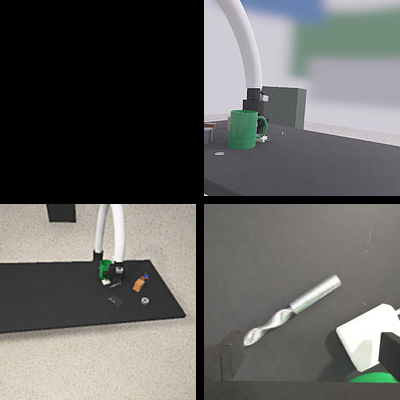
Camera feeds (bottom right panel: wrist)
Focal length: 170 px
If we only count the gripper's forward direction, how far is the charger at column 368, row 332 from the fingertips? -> 11 mm
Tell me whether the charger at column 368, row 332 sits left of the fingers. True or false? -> false
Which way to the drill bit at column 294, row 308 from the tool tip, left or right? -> left
